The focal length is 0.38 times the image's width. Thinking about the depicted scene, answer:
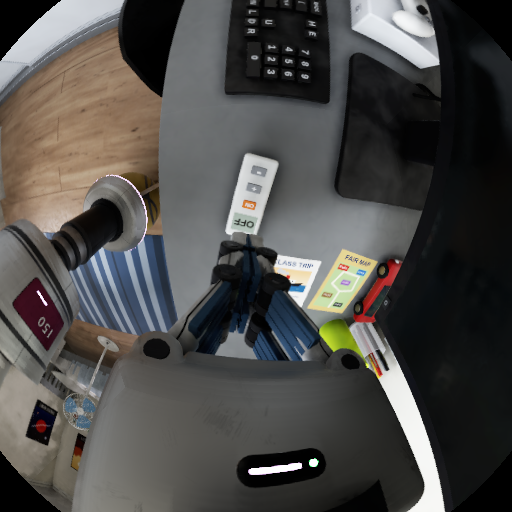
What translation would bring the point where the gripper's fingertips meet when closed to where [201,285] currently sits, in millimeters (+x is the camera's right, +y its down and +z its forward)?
(-91, 45, 200)

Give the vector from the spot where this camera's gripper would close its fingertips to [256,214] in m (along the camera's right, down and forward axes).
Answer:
(0.012, -0.068, 0.118)

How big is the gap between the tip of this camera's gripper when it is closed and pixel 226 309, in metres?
0.061

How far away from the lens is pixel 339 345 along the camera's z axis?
1.183 feet

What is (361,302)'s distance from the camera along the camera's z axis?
380 mm

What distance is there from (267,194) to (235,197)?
0.043m

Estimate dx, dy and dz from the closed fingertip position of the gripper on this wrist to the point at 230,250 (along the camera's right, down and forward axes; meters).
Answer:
(-0.005, -0.014, -0.031)

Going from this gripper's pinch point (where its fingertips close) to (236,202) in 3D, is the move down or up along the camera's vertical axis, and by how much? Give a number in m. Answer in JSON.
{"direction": "up", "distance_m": 0.083}

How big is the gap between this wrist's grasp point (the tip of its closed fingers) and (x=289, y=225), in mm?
172

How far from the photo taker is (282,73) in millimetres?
162

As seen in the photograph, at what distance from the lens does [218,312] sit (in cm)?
7.7

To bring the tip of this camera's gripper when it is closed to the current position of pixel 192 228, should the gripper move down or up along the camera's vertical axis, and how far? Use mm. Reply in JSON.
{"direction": "up", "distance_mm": 53}

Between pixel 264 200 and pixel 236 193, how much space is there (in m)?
0.039

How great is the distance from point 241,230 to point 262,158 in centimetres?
10.6

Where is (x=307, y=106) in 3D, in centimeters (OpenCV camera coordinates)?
(7.1, -20.5, 20.4)

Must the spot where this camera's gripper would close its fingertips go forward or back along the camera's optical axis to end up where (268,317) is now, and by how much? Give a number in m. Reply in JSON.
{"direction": "back", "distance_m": 0.056}

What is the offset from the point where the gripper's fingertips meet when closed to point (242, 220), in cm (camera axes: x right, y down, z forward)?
(-0.8, -6.0, 12.1)

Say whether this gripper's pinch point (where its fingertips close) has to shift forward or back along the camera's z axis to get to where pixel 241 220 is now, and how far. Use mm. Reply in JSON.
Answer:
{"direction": "forward", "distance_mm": 121}

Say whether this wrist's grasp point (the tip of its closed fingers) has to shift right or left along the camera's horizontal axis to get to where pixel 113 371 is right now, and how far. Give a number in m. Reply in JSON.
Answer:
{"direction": "left", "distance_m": 0.024}

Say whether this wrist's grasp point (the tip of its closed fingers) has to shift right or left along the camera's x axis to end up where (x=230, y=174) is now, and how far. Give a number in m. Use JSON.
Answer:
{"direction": "left", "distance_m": 0.025}
